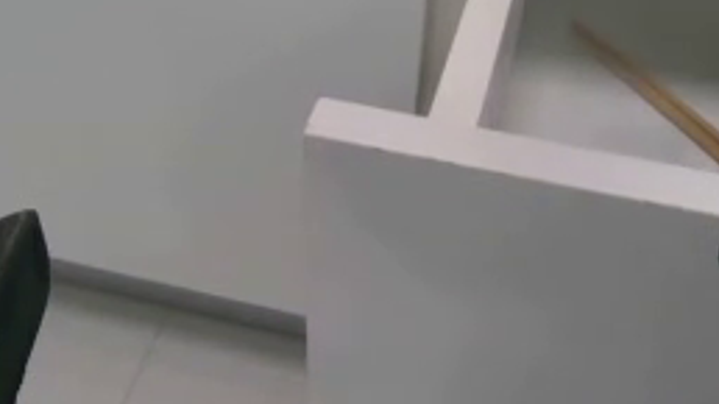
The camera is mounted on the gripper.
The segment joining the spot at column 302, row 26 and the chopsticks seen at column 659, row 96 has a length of 22cm.
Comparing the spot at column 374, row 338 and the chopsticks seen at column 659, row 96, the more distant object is the chopsticks seen at column 659, row 96.
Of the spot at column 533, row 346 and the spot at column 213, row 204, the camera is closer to the spot at column 533, row 346.
